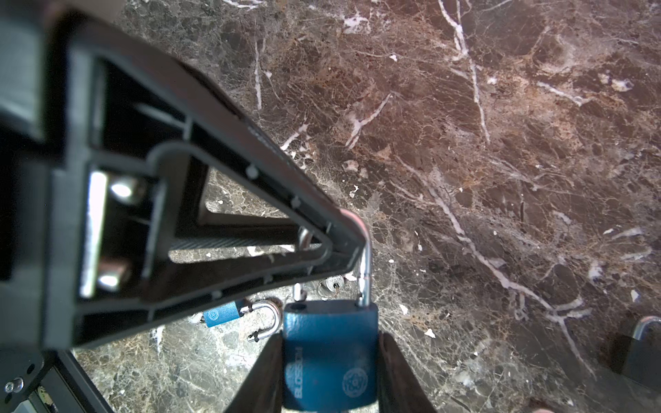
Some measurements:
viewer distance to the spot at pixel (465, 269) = 8.2in
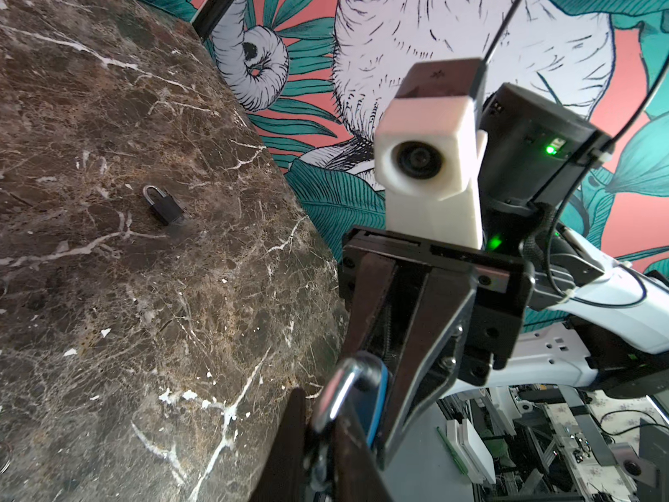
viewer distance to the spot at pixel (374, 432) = 4.2in
